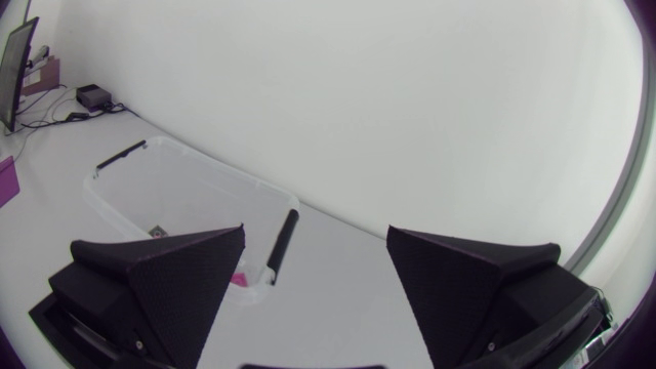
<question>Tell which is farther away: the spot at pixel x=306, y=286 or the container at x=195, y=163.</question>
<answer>The farther one is the spot at pixel x=306, y=286.</answer>
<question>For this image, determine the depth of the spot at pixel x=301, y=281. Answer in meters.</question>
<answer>Maybe 0.416 meters.</answer>
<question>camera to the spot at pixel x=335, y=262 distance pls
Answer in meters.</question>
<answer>The depth is 0.488 meters.</answer>
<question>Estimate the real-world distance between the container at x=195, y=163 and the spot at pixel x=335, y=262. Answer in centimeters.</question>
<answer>Just about 35.2 centimeters.</answer>
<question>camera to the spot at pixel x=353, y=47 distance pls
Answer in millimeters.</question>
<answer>It's 455 millimeters away.</answer>
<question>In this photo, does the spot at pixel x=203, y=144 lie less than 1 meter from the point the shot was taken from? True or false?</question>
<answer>true</answer>
